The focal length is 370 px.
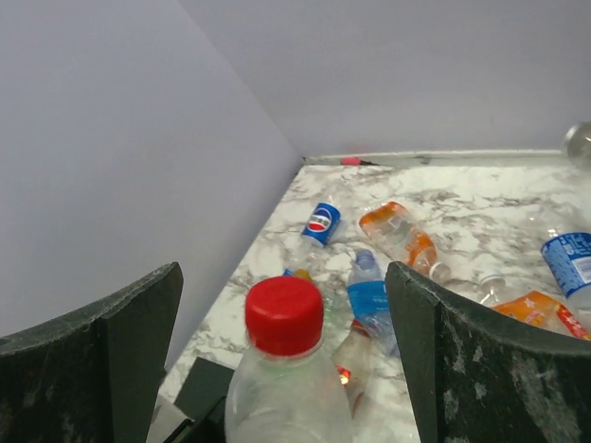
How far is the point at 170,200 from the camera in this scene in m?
0.79

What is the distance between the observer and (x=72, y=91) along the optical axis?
2.110ft

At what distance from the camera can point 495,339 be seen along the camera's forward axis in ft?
0.23

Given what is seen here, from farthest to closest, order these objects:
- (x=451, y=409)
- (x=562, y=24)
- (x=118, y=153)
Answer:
1. (x=118, y=153)
2. (x=562, y=24)
3. (x=451, y=409)

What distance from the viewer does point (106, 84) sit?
681 mm

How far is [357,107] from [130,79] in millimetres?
453

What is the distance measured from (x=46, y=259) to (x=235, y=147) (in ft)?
1.49

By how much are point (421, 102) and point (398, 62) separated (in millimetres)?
90

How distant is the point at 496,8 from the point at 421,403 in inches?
21.85

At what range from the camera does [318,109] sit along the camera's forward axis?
0.84 m

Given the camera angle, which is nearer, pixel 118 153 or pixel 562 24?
pixel 562 24

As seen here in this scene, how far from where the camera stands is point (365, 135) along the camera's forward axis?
2.733 feet

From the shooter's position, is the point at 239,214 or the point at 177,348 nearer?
the point at 177,348

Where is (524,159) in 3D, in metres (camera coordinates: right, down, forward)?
(0.389, -0.106, 0.625)

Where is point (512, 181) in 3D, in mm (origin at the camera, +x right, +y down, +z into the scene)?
(360, -67, 609)

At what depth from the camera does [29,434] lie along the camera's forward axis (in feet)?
0.22

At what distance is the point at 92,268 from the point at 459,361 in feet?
2.43

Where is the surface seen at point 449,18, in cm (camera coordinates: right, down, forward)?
(22.1, -29.2, 52.7)

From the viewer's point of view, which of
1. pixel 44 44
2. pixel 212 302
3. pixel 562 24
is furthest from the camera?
pixel 212 302

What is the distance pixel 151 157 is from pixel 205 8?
0.33 meters

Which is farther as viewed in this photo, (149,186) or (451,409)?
(149,186)

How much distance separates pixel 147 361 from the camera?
0.12 m

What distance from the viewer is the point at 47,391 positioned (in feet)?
0.23
